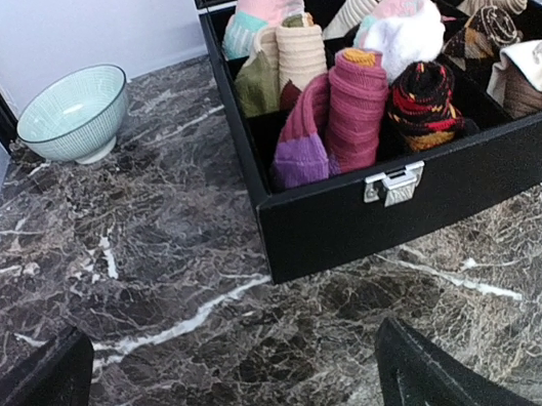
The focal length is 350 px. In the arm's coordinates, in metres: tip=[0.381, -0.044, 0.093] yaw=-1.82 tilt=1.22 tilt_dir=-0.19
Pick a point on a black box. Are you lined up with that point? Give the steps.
Black box: pixel (316, 227)
Spot straight below the gripper: (264, 390)
Gap right in the image ≈ 0.033 m
Gap up in the image ≈ 0.065 m
Image right, in the arm's axes = (cos(yaw), sin(yaw)) = (cos(-1.82), sin(-1.82)) = (-0.247, -0.969)
Image up, in the arm's axes = (-sin(yaw), cos(yaw)) = (0.969, -0.247)
Move = gap right × image right + gap up × image up = 0.033 × (-0.247, -0.969) + 0.065 × (0.969, -0.247) = (0.055, -0.048) m
New position = tip + move = (0.381, -0.044) + (0.055, -0.048) = (0.436, -0.092) m
Distance to move = √(0.055² + (-0.048)²) = 0.073 m
Lined up (within 0.02 m)? 0.073 ≥ 0.02, so no
